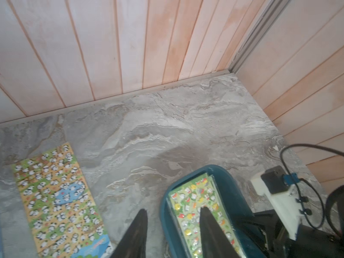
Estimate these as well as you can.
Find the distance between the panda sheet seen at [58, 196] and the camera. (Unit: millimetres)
From where the picture was taken, the panda sheet seen at [58, 196] is about 267 mm away.

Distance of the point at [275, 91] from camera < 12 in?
Nope.

